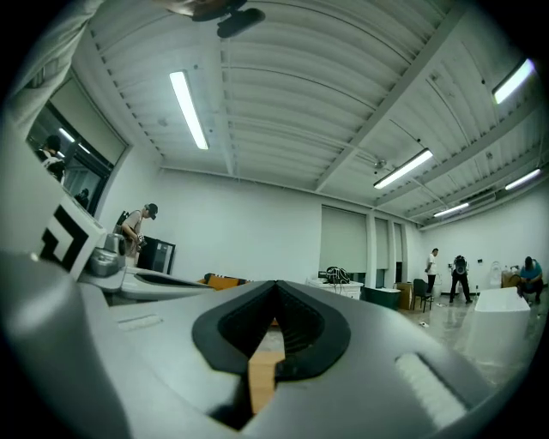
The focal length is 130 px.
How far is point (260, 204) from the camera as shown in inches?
101.30

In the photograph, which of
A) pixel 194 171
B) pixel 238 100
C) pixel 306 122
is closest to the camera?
pixel 238 100

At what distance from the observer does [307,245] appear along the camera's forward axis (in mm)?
2508

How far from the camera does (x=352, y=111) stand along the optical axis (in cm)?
112.8

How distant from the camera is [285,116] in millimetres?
1384

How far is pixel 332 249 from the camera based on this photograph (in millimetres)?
2629

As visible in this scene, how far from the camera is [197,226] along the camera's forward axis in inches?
88.21

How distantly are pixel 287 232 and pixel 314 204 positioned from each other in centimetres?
89.6

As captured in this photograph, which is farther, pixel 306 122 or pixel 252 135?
pixel 252 135

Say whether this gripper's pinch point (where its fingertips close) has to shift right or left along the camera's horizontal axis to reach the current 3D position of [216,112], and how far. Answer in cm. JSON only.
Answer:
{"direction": "left", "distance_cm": 71.7}

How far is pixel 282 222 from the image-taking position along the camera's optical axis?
2550mm

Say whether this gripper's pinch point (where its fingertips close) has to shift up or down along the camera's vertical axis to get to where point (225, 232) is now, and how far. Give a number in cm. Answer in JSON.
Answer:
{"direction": "down", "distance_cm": 23.3}

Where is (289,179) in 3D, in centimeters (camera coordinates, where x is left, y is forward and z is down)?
(-27.4, 266.6, -80.4)

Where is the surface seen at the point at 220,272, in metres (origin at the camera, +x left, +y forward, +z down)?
(0.999, 2.112, 0.984)

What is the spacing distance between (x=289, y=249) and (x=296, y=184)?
4.417 ft

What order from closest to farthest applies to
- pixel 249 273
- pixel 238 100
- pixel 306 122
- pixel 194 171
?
pixel 238 100 → pixel 306 122 → pixel 249 273 → pixel 194 171

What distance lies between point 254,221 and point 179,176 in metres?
2.012

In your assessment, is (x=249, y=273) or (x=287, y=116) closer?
(x=287, y=116)

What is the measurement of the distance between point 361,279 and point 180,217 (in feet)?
14.026

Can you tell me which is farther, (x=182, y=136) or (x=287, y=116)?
(x=182, y=136)

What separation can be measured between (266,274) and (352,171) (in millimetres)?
2474

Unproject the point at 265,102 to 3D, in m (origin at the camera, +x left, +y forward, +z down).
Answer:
(0.131, 1.227, -1.364)

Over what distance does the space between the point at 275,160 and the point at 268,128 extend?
2.235 ft

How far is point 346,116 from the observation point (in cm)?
121.6

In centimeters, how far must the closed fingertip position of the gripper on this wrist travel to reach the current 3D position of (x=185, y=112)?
183.4

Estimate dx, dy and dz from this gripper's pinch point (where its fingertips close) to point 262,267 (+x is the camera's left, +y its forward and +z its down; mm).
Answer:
(242, 2153, 870)

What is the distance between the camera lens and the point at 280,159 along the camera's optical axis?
2.186 metres
